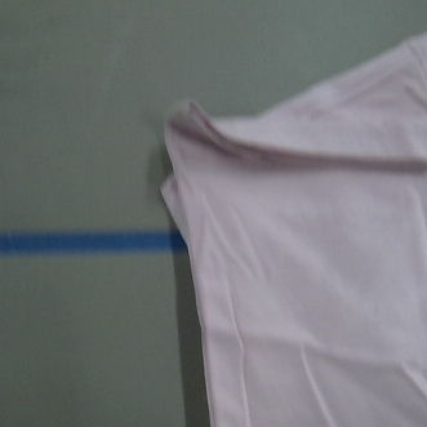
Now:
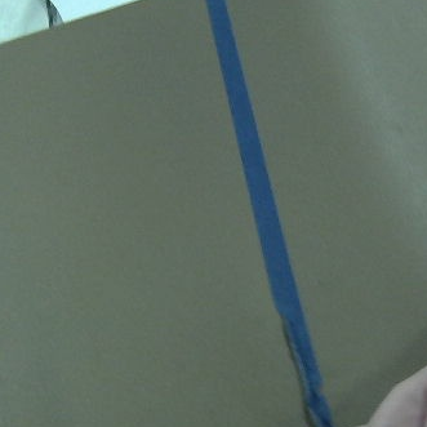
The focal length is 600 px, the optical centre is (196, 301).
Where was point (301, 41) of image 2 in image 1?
out of view
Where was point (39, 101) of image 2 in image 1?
out of view
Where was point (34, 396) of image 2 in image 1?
out of view
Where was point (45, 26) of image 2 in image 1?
out of view
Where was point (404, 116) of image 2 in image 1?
out of view
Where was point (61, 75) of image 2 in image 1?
out of view
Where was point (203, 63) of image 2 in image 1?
out of view
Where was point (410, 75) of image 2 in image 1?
out of view
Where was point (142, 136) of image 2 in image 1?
out of view
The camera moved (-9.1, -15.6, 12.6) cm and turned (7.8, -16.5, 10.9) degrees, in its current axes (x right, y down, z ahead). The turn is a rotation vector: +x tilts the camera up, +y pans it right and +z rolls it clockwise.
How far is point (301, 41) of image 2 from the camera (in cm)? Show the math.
In image 1: out of view, so can't triangulate
Depth by eye: about 29.0 cm
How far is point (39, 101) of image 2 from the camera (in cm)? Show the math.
In image 1: out of view, so can't triangulate
Depth by eye: about 31.9 cm
